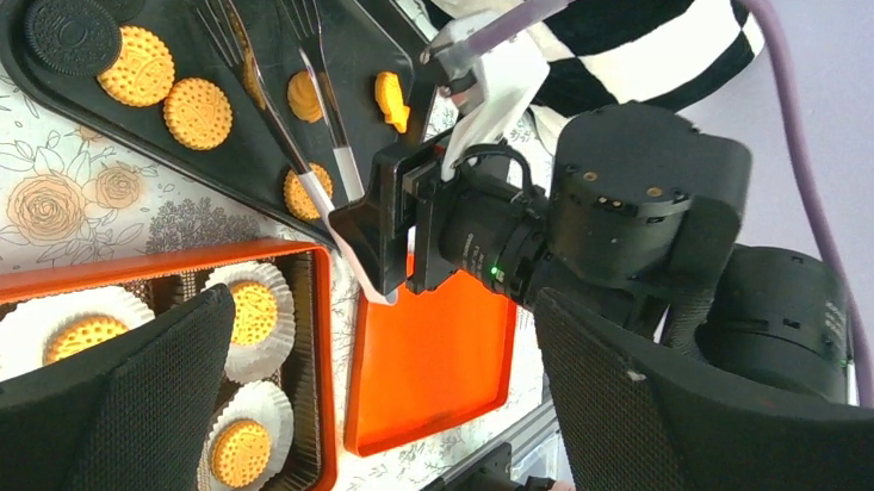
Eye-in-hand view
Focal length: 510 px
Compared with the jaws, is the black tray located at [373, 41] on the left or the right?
Left
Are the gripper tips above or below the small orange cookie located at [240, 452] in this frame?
Above
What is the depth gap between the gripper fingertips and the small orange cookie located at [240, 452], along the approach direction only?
About 36 mm
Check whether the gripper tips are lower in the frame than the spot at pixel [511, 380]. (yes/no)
No
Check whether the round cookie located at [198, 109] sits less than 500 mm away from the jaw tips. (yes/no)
Yes
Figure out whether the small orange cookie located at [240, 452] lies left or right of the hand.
Left
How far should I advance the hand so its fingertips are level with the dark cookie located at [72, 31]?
About 181 mm
